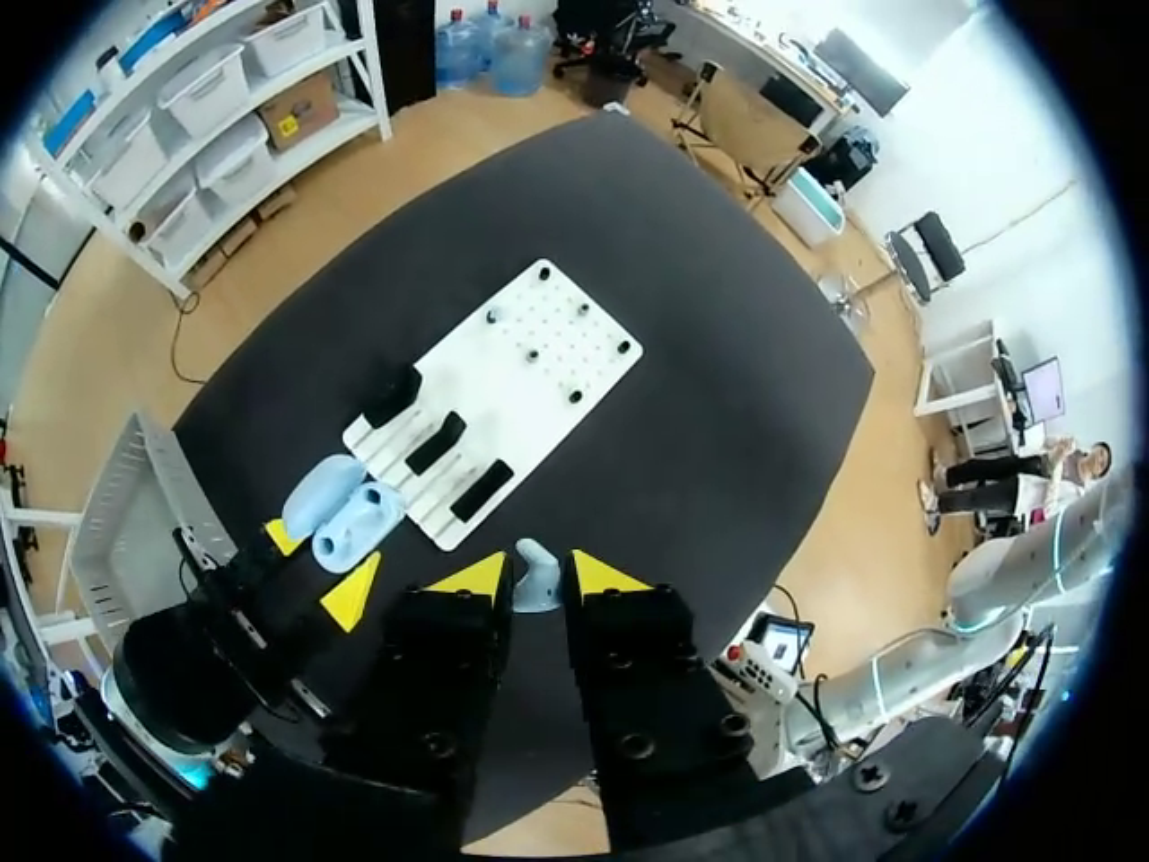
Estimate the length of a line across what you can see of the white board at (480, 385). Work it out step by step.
Actual span ~ 15.9 cm
Edge pixels: (439, 343), (548, 455)
Apparent span = sqrt((548 - 439)**2 + (455 - 343)**2) = 156 px
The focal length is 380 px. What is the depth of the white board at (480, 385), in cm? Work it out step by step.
Distance = focal length * actual span / apparent span = 380 * 15.9 / 156 = 38.7 cm
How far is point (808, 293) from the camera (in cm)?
49.4
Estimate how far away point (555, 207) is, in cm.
43.7
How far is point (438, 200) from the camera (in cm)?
41.4
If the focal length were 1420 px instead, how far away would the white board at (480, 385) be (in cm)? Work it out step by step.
Distance = focal length * actual span / apparent span = 1420 * 15.9 / 156 = 144.7 cm
